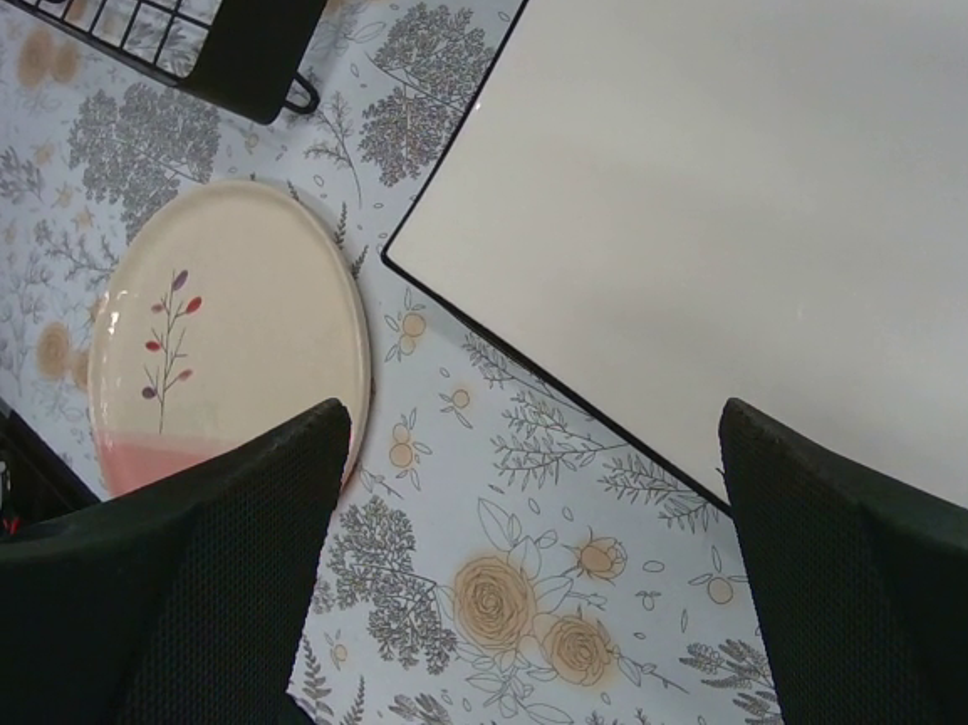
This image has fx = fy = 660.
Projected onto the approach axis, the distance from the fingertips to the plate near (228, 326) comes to 14.6 cm.
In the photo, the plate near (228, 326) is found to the left of the gripper.
